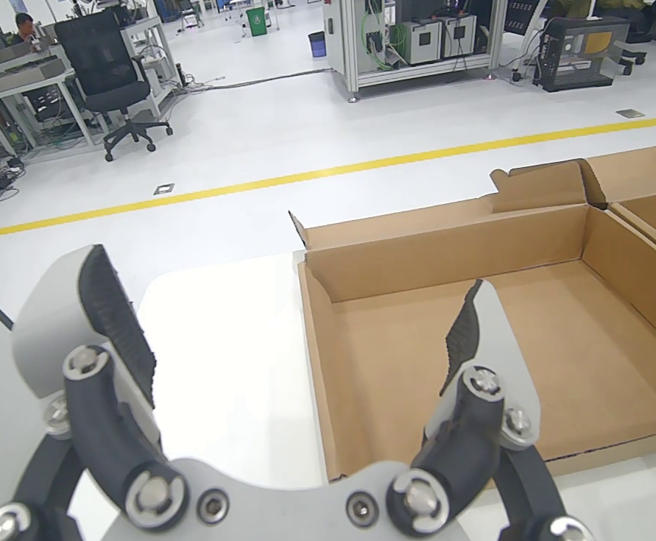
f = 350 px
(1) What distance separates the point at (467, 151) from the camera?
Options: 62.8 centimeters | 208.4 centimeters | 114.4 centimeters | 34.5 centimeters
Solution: 208.4 centimeters
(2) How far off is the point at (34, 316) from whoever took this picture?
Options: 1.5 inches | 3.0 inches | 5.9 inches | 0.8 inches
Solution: 3.0 inches
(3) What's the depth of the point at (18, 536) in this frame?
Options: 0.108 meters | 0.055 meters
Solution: 0.055 meters
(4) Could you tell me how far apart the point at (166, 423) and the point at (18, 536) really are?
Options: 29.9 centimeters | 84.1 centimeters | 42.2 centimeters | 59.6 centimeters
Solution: 29.9 centimeters
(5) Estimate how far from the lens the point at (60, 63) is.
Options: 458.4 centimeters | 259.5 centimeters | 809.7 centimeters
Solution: 259.5 centimeters
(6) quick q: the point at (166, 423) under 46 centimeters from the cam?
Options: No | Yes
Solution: Yes
